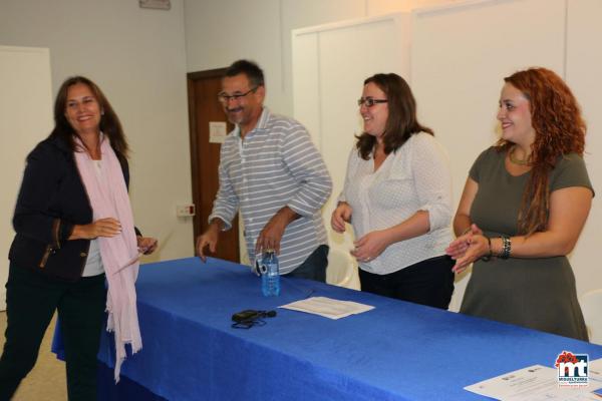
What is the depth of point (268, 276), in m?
2.393
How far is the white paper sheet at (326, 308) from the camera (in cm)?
214.8
